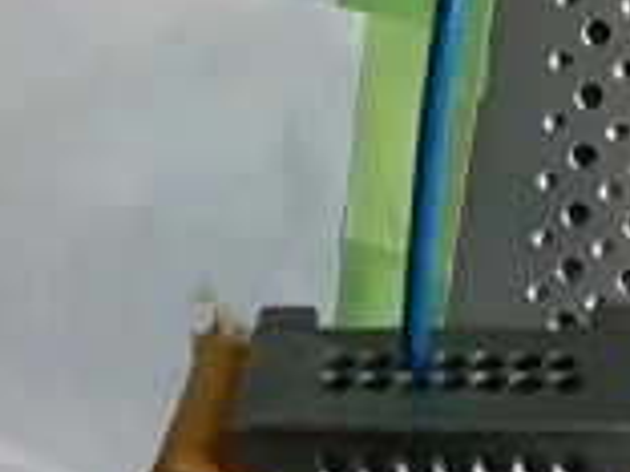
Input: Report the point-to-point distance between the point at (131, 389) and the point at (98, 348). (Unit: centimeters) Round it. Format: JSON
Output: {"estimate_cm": 2}
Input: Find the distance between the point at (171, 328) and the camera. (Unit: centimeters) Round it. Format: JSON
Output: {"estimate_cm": 48}
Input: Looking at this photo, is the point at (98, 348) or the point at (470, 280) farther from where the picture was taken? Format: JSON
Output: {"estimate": "point at (98, 348)"}
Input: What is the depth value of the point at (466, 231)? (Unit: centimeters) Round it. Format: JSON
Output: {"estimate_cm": 40}
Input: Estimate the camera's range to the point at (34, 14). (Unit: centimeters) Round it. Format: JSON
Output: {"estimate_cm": 44}
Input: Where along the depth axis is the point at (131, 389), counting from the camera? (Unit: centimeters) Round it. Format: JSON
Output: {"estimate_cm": 50}
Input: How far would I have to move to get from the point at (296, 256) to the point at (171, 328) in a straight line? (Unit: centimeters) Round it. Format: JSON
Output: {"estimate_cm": 7}
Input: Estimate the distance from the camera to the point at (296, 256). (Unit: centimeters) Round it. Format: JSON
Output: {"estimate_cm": 44}
